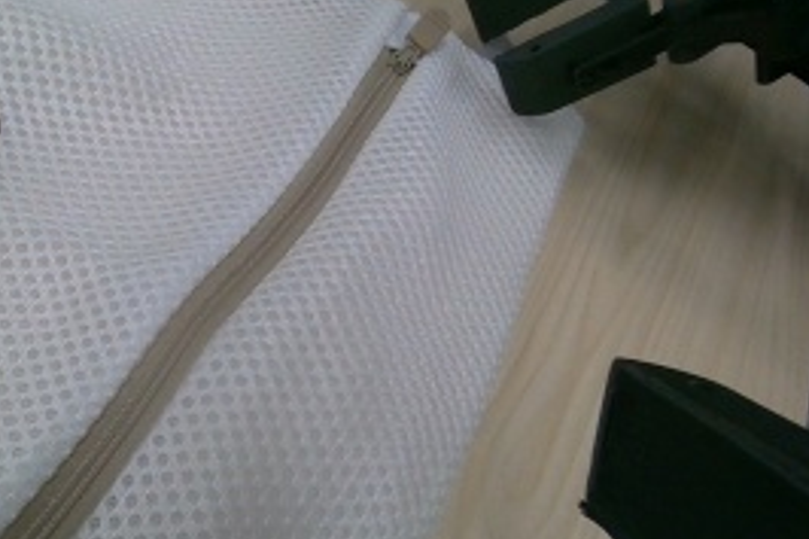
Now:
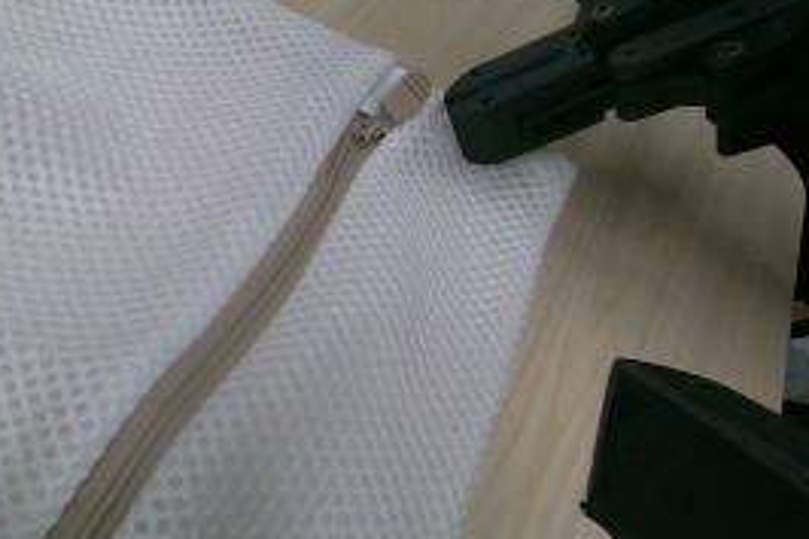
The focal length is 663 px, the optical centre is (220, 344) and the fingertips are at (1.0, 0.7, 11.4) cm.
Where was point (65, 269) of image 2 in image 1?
[112, 186]
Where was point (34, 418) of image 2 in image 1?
[91, 313]
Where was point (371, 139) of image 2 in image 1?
[406, 65]
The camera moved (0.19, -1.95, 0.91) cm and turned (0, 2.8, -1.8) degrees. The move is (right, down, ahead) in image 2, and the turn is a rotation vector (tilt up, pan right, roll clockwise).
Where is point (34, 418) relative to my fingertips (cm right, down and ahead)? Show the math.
Match in image 1: (91, 313)
Lens distortion: small
With the camera's turn undone = (91, 313) rotated by (0, -2.8, 1.8) degrees = (58, 308)
Parallax in y = 308 - 418 = -110 px
Pixels from centre = 308 - 344 = -36 px
Depth = (focal length * move down - pixels from centre * move ahead) / parallax = (663 * (-1.95) - (-36) * 0.91) / (-110) = (-1292.85 - (-32.76)) / (-110) = -1260.09 / (-110) = 11.5 cm
Right of the camera = (x - centre x) * depth / focal length = (34 - 220) * 11.5 / 663 = -3.2 cm
Down from the camera = (y - centre y) * depth / focal length = (418 - 344) * 11.5 / 663 = 1.3 cm
From the fingertips = (right, down, depth) - fingertips = (-3.2, 1.3, 11.5) - (1.0, 0.7, 11.4) = (-4.2, 0.6, 0.1) cm
Between the fingers? maybe
